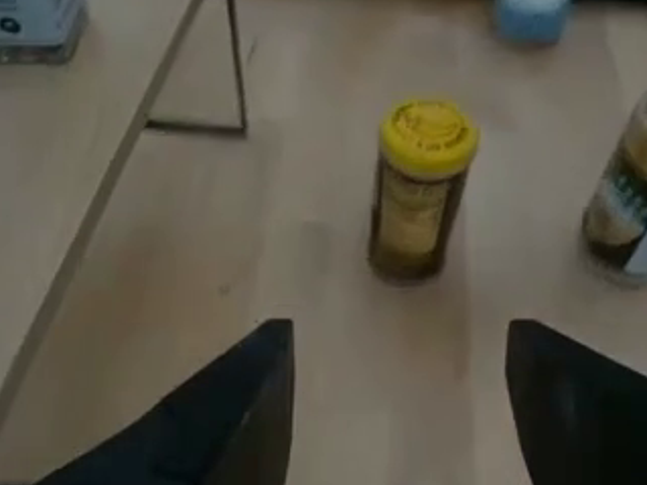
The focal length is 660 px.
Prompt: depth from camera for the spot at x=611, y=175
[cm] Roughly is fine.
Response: 36

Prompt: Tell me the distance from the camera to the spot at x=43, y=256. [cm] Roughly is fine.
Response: 23

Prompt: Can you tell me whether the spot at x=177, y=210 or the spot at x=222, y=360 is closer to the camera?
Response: spot at x=222, y=360

